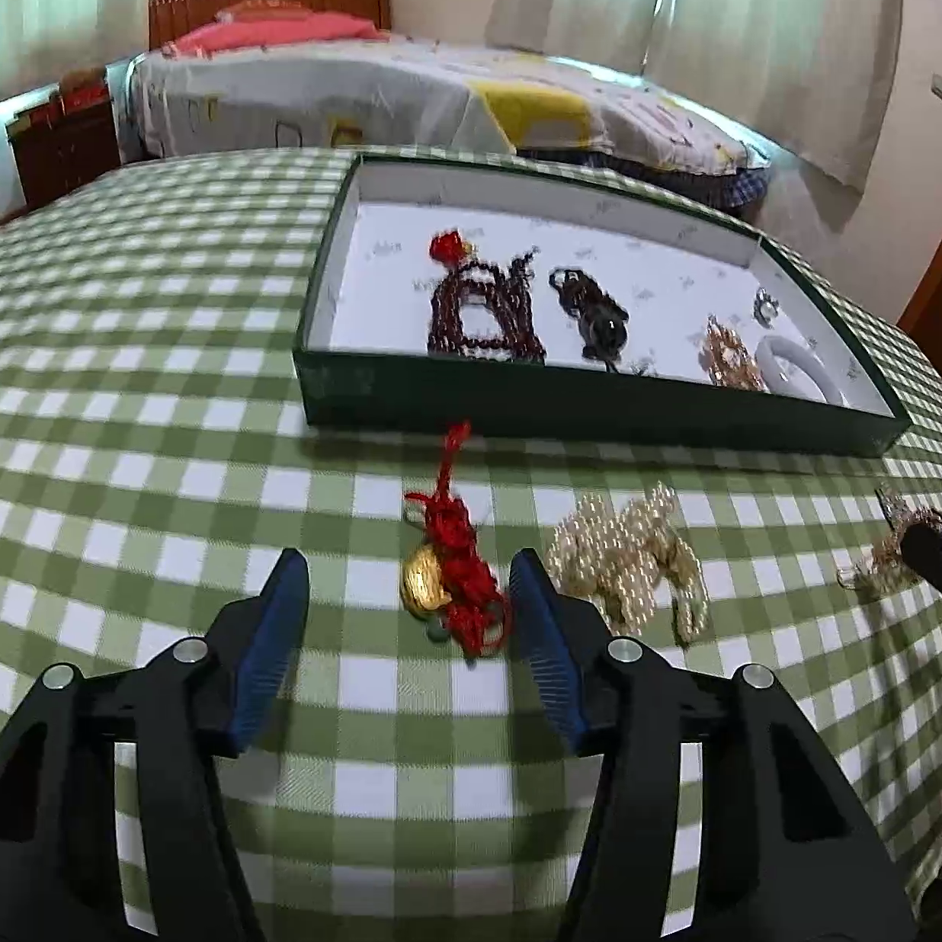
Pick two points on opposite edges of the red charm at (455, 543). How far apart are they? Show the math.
Physical span ≈ 5.1 cm
Endpoints: (439, 470), (480, 656)
Span in the image = √((480 − 439)² + (656 − 470)²) = 190 px
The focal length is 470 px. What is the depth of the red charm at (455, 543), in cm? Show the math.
Distance = focal length × physical span ÷ span in the image = 470 × 5.1 ÷ 190 = 12.6 cm
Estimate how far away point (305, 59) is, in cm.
56.0
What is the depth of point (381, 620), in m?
0.119
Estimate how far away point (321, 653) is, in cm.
11.2
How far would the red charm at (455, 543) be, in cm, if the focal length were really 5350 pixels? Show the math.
Distance = focal length × physical span ÷ span in the image = 5350 × 5.1 ÷ 190 = 143.6 cm
